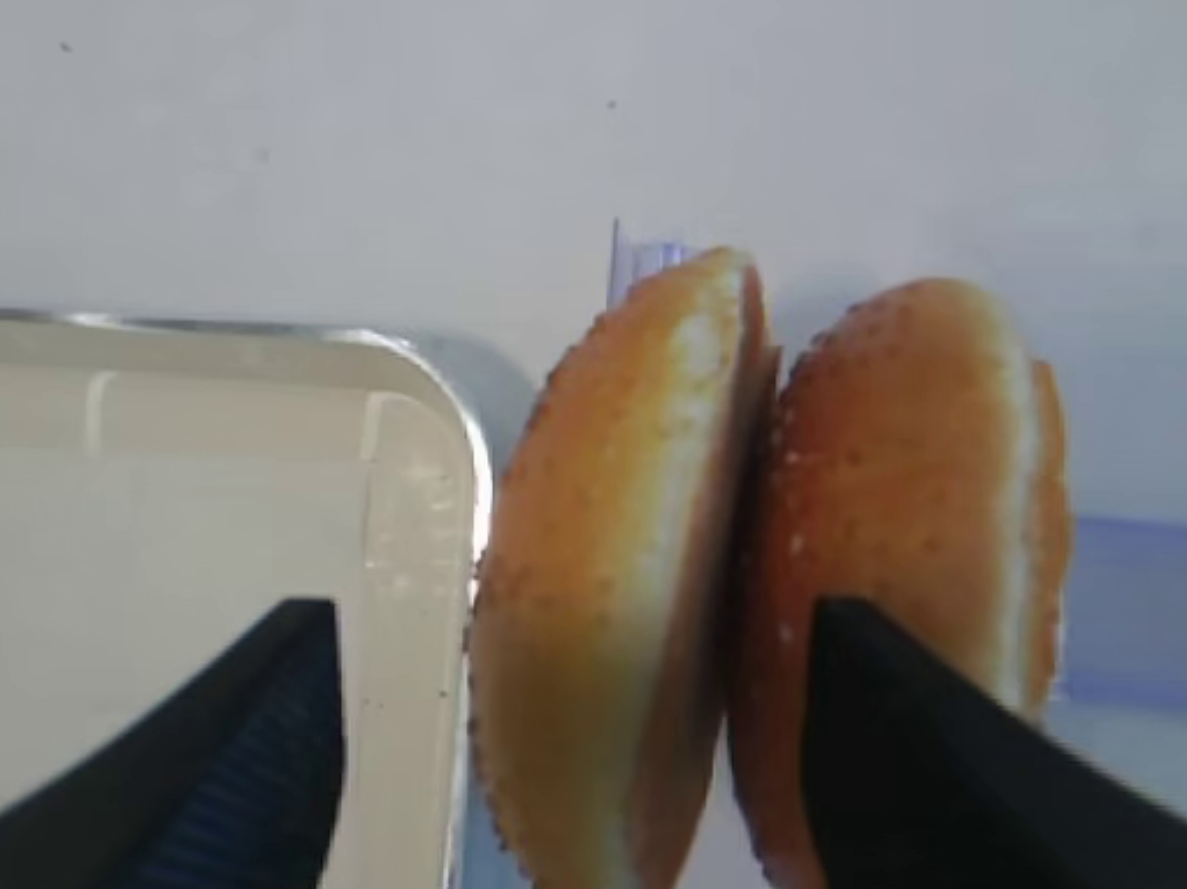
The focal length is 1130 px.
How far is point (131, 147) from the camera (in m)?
0.251
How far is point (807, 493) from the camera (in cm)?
13.6
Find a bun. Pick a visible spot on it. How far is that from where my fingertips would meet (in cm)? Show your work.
Where the fingertips would meet: pixel (571, 672), depth ≈ 12.2 cm
Bun: pixel (598, 690), depth ≈ 12.2 cm
Ahead = object depth - fingertip depth = 12.2 - 12.2 = 0.0 cm
Right of the fingertips ≈ 0.3 cm
Down from the fingertips ≈ 0.2 cm
Total distance = sqrt(ahead^2 + right^2 + down^2) = sqrt(0.0^2 + 0.3^2 + 0.2^2) = 0.4 cm
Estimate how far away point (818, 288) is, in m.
0.222
